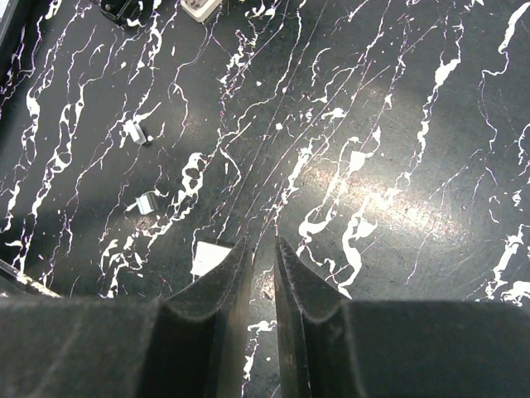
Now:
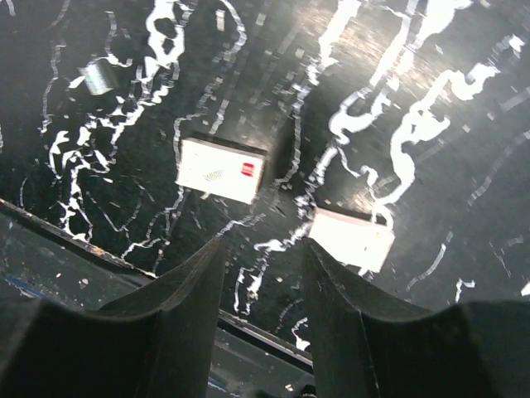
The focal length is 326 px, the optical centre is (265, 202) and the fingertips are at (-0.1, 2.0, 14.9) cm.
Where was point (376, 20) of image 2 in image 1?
[320, 165]
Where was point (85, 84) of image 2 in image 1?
[137, 207]
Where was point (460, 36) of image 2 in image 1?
[372, 172]
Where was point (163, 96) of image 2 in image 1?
[186, 214]
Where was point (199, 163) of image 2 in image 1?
[208, 257]
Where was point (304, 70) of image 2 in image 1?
[279, 195]
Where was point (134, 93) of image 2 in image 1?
[167, 213]
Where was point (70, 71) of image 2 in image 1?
[128, 200]
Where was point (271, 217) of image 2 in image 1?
[260, 301]
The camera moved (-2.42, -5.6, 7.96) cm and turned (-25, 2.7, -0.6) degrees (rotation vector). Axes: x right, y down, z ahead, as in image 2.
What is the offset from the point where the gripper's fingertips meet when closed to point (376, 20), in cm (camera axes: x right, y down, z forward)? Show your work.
In image 1: (320, 165)
Lens distortion: small
With the camera's turn undone = (320, 165) rotated by (25, -2.7, 0.6) degrees = (313, 4)
Parallax in x = 313 - 376 = -63 px
Pixels from centre = 313 - 265 = 48 px
Depth = (focal length * move right - pixels from centre * move ahead) / parallax = (326 * (-2.42) - 48 * 7.96) / (-63) = (-788.92 - 382.08) / (-63) = -1171 / (-63) = 18.6 cm
Right of the camera = (x - centre x) * depth / focal length = (376 - 265) * 18.6 / 326 = 6.3 cm
Down from the camera = (y - centre y) * depth / focal length = (20 - 202) * 18.6 / 326 = -10.4 cm
Offset = (right, down, depth) - fingertips = (6.3, -10.4, 18.6) - (-0.1, 2.0, 14.9) = (6.4, -12.4, 3.7) cm
If I closed now, would that point be between the fingertips? no
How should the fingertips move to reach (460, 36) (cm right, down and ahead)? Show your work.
In image 1: (372, 172)
Lens distortion: small
With the camera's turn undone = (372, 172) rotated by (25, -2.7, 0.6) degrees = (371, 15)
Parallax in x = 371 - 460 = -89 px
Pixels from centre = 371 - 265 = 106 px
Depth = (focal length * move right - pixels from centre * move ahead) / parallax = (326 * (-2.42) - 106 * 7.96) / (-89) = (-788.92 - 843.76) / (-89) = -1632.68 / (-89) = 18.3 cm
Right of the camera ≈ 11.1 cm
Down from the camera ≈ -9.5 cm
Offset = (right, down, depth) - fingertips = (11.1, -9.5, 18.3) - (-0.1, 2.0, 14.9) = (11.2, -11.5, 3.4) cm
If I closed now, would that point be between the fingertips? no
